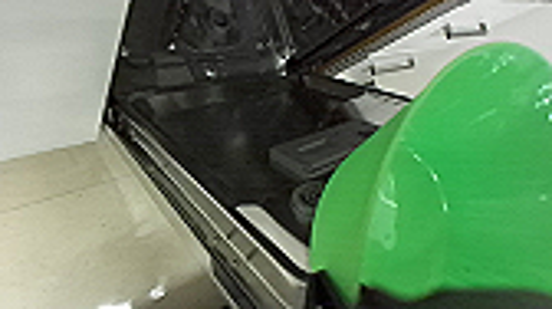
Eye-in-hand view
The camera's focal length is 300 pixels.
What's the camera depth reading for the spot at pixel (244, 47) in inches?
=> Looking through the camera, the spot at pixel (244, 47) is about 33.7in away.
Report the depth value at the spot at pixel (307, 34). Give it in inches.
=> The spot at pixel (307, 34) lies at roughly 33.2in from the camera.
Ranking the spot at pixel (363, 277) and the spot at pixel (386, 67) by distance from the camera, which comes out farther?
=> Checking the spot at pixel (363, 277) against the spot at pixel (386, 67), the farther from the camera turns out to be the spot at pixel (386, 67).
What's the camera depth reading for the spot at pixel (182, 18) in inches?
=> From the look of it, the spot at pixel (182, 18) is 30.5in from the camera.
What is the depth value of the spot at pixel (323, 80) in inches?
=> Along the camera's viewing axis, the spot at pixel (323, 80) is 30.9in out.
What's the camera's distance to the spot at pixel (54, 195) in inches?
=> The depth of the spot at pixel (54, 195) is 29.0in.
